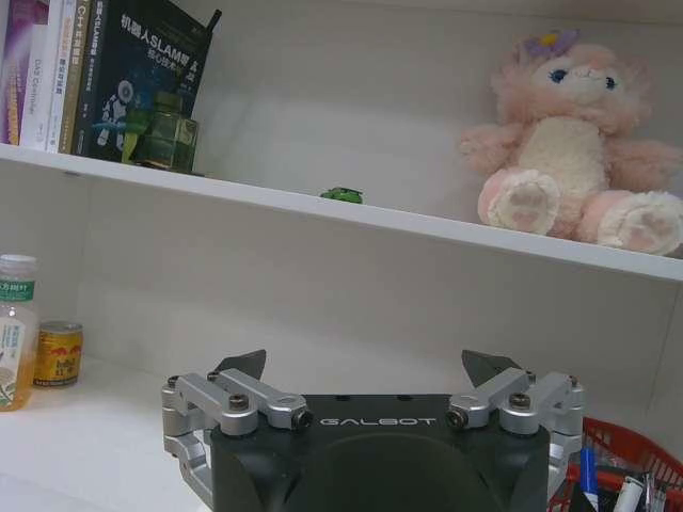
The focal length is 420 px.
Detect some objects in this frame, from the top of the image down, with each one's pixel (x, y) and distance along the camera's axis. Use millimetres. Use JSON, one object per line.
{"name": "book", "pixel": [82, 16], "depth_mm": 540}
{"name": "book", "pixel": [137, 50], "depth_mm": 588}
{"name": "book", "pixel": [48, 66], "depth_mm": 555}
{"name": "book", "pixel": [56, 118], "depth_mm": 555}
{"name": "book", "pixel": [31, 137], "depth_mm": 568}
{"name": "green glass bottle", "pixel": [161, 138], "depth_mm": 591}
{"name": "pink plush toy", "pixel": [560, 161], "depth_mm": 469}
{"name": "small green toy", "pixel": [338, 193], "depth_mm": 525}
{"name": "yellow drink can", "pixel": [60, 344], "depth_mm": 622}
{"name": "red plastic basket", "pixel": [634, 448], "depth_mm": 566}
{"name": "blue marker", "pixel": [588, 473], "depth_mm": 416}

